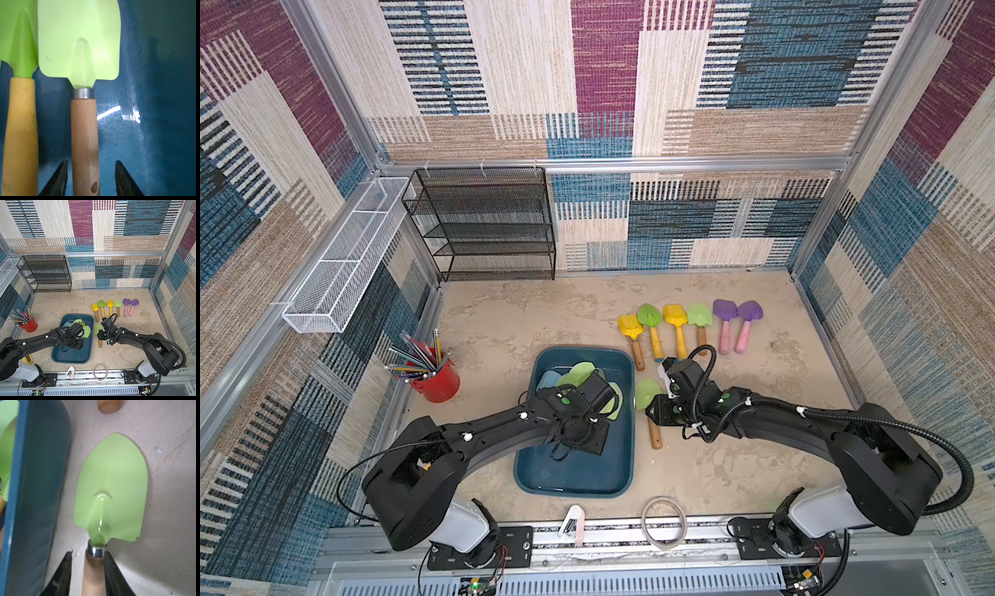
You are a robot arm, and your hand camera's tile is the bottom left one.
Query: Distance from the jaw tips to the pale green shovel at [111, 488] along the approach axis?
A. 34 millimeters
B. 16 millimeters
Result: A. 34 millimeters
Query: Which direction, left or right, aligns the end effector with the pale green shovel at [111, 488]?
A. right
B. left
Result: A. right
